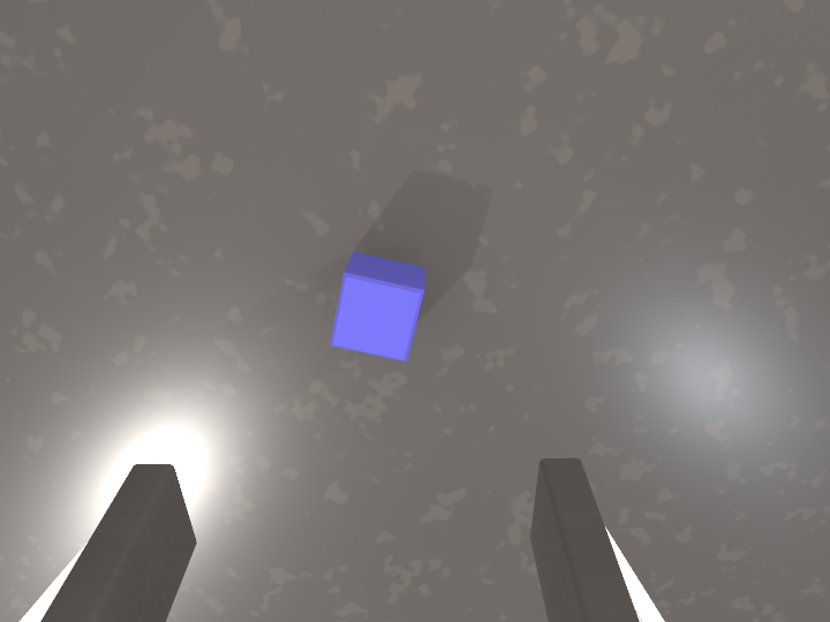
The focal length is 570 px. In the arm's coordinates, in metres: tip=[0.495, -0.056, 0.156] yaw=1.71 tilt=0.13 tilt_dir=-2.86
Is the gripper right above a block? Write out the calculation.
Block: pixel (378, 306)
Where the gripper would land: (387, 326)
Error right in the image ≈ -0.002 m
Error up in the image ≈ 0.006 m
Image right, in the arm's axes = (cos(yaw), sin(yaw)) = (cos(1.71), sin(1.71)) = (-0.139, 0.990)
Image up, in the arm's axes = (-sin(yaw), cos(yaw)) = (-0.990, -0.139)
Move = error right × image right + error up × image up = -0.002 × (-0.139, 0.990) + 0.006 × (-0.990, -0.139) = (-0.006, -0.003) m
Goal = tip + move = (0.495, -0.056) + (-0.006, -0.003) = (0.489, -0.059) m
Length of the move = √((-0.006)² + (-0.003)²) = 0.007 m
Lined up (within 0.02 m)? 0.007 < 0.02, so yes
